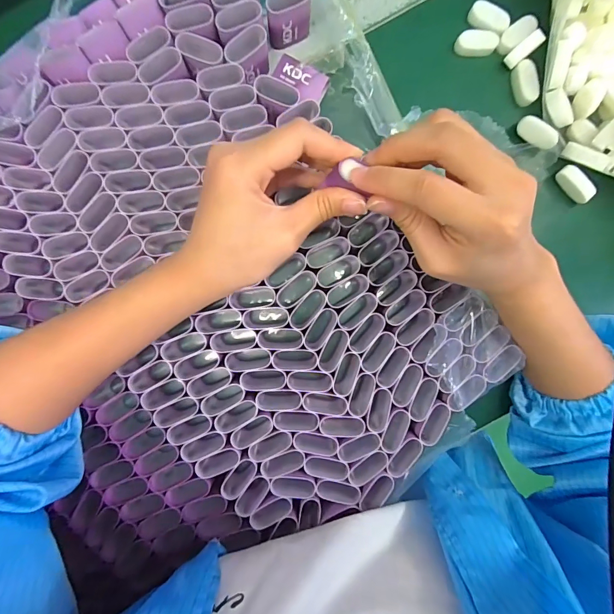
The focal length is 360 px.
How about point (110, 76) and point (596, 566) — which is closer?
point (596, 566)

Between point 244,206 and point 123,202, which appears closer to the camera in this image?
point 244,206

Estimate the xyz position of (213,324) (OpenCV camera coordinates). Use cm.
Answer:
(-8.0, 1.5, 31.1)

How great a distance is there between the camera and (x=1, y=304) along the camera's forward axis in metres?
0.277

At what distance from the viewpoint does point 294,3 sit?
26.8cm

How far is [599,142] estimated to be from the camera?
11.57 inches

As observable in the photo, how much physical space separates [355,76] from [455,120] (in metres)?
0.107

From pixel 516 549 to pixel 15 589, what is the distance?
0.919 ft

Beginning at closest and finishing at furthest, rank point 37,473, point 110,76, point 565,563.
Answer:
point 565,563
point 37,473
point 110,76

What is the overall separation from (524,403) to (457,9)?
1.086 ft

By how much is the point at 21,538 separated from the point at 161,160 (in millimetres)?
264

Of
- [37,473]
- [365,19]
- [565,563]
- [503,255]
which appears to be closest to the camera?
[503,255]

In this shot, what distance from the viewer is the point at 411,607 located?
201 millimetres

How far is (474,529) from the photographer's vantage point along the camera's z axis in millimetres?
236

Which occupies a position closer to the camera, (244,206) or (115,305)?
(244,206)

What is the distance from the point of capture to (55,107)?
25.8cm

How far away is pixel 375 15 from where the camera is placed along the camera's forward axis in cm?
30.5

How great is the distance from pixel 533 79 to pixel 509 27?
0.154 ft

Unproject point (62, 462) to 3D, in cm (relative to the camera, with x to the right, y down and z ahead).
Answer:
(-16.9, 10.7, 25.1)

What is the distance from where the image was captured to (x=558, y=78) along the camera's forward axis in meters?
0.291

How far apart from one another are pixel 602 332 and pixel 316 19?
1.154 ft

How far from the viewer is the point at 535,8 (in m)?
0.302

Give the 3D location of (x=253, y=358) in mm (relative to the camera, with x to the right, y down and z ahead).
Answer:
(-46, 44, 315)
